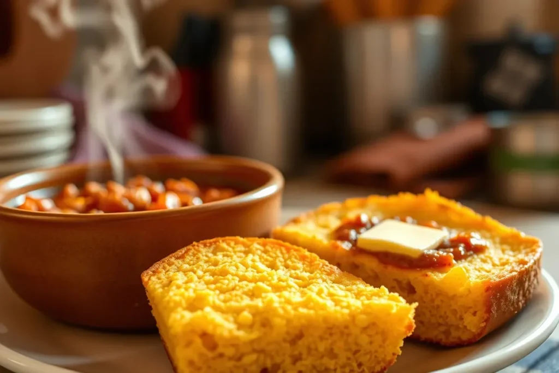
<question>Looking at this photo, what's the depth of the purple cloth at x=130, y=132? Report lengths in centimeters.</question>
<answer>71.4 centimeters</answer>
<question>What distance separates the surface at x=441, y=243 from the camera? Report lengths in centimeters.</question>
<answer>45.1 centimeters</answer>
<question>please estimate depth for the surface at x=210, y=234
Report lengths in centimeters.</question>
<answer>44.8 centimeters</answer>
